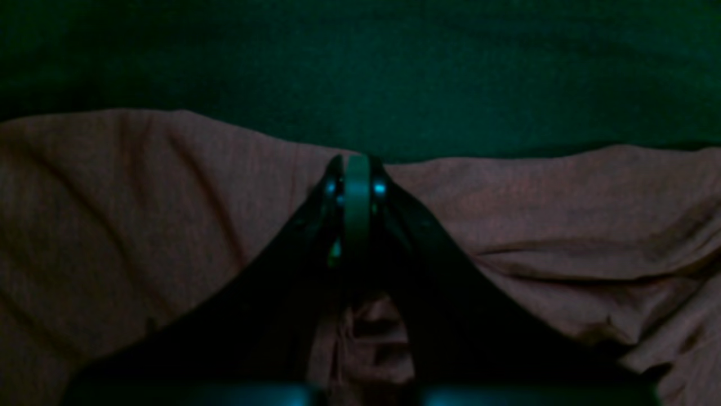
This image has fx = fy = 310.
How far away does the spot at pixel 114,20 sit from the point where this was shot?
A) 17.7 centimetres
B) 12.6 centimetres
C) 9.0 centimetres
B
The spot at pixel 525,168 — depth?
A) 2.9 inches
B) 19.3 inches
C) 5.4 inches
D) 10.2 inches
C
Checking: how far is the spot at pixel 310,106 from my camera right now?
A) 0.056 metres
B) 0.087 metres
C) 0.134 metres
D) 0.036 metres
C
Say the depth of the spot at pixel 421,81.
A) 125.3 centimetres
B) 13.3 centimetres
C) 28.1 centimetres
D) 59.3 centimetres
B
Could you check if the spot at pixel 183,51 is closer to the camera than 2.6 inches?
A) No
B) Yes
A
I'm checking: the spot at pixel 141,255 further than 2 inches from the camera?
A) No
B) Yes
B
